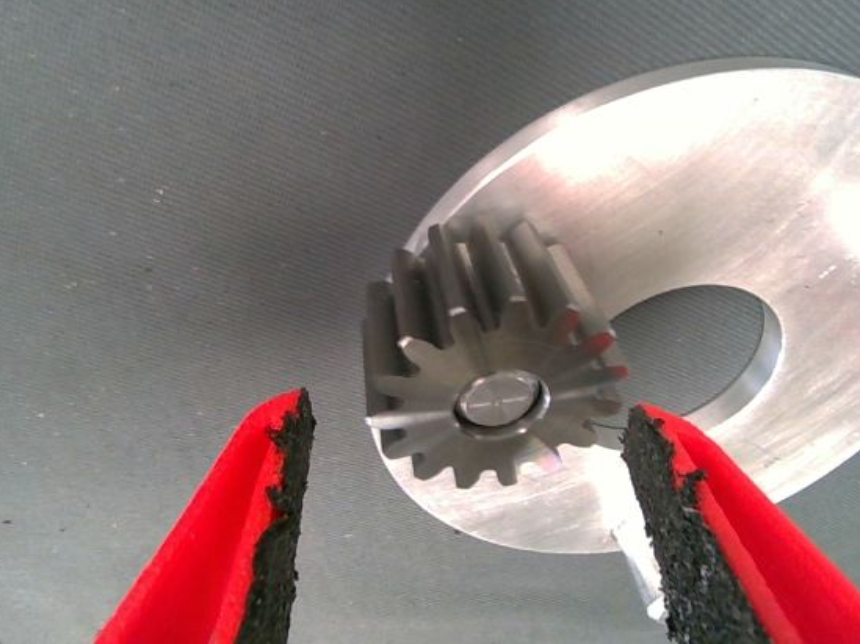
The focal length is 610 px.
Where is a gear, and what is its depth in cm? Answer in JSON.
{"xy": [494, 362], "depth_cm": 8.8}
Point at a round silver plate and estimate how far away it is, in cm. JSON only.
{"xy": [749, 174], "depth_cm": 10.6}
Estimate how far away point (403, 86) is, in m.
0.097
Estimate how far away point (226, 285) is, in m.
0.115
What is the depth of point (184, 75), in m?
0.093
